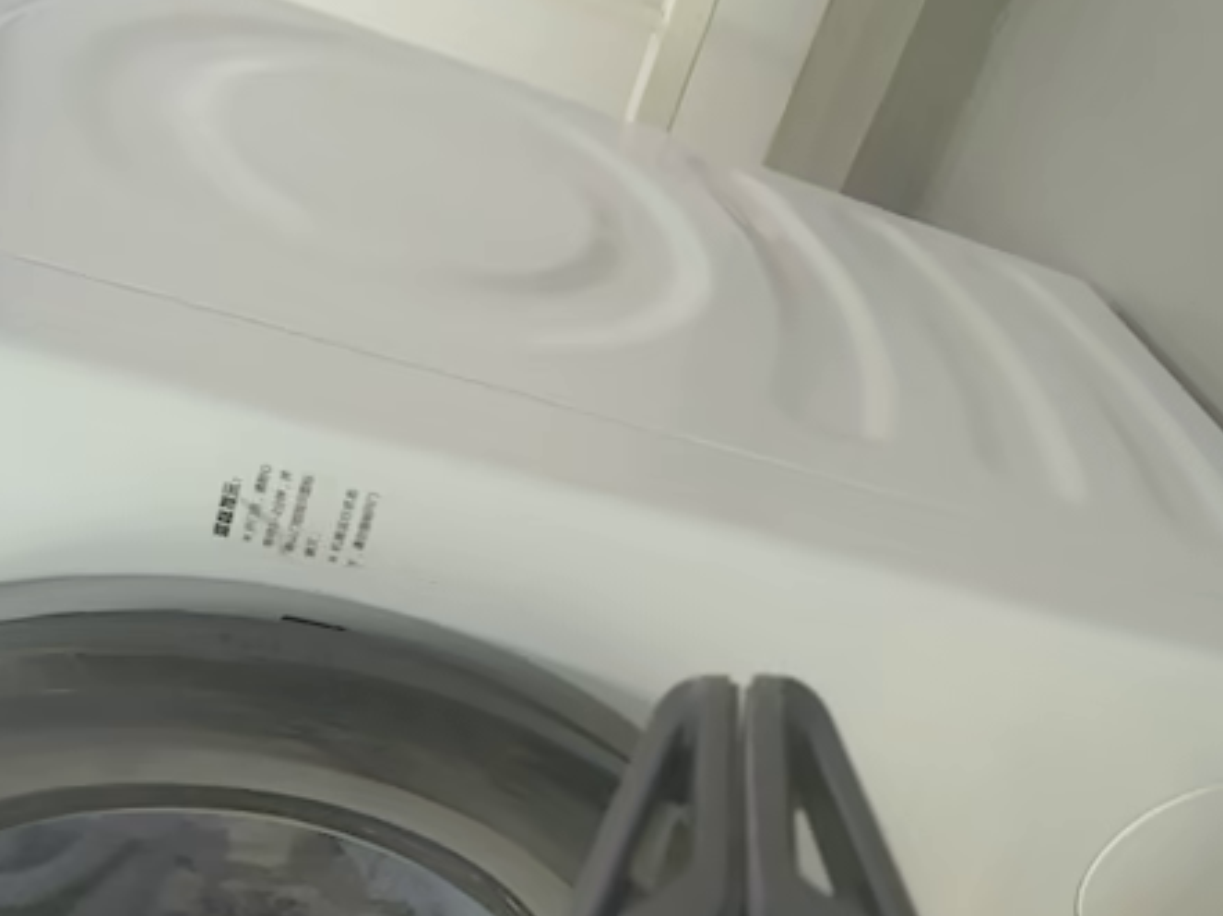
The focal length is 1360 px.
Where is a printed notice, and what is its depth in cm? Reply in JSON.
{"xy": [305, 516], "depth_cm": 42.0}
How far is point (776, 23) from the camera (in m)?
1.277
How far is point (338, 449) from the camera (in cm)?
41.6
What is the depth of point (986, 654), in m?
0.481
